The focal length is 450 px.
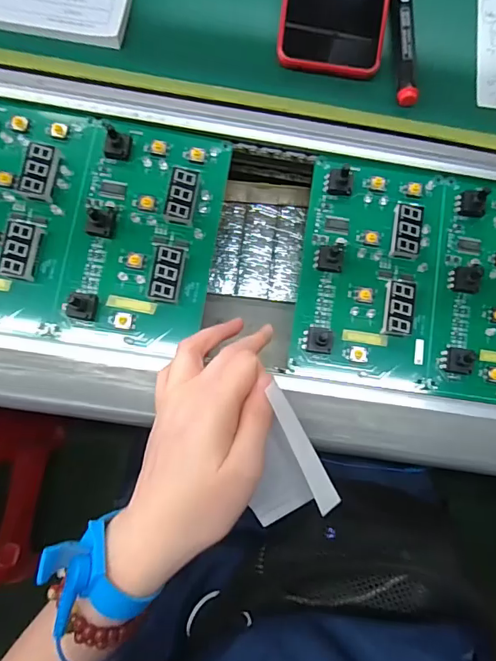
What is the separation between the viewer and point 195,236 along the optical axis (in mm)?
329

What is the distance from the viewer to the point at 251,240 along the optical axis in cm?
43.2

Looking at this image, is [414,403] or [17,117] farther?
[17,117]

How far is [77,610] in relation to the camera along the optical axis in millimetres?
236

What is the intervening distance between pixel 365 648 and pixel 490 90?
1.312 feet

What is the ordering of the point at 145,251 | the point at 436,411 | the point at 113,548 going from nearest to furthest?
the point at 113,548
the point at 436,411
the point at 145,251

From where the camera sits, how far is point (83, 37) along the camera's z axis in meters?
0.340

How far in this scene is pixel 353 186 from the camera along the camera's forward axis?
1.102 ft

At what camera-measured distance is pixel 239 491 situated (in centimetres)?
22.5

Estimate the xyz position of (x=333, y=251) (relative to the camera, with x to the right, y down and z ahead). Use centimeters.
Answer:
(6.1, -5.5, 31.3)

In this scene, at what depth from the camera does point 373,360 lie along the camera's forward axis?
0.316 metres

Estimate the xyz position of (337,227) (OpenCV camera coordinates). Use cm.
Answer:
(6.8, -7.6, 33.2)

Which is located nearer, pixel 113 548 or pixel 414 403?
pixel 113 548

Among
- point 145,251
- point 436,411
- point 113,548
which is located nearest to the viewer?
point 113,548

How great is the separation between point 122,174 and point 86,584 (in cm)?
26.4

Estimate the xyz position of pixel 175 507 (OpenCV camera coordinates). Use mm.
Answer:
(-36, 88, 225)

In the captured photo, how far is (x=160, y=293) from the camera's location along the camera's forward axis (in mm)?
313

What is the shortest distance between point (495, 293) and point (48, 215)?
33.1 centimetres

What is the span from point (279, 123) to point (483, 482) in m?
0.646

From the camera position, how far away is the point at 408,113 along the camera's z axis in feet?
1.119

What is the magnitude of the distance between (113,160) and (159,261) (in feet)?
0.288

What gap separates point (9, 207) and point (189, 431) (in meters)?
0.220

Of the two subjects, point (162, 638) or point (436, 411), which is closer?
point (436, 411)
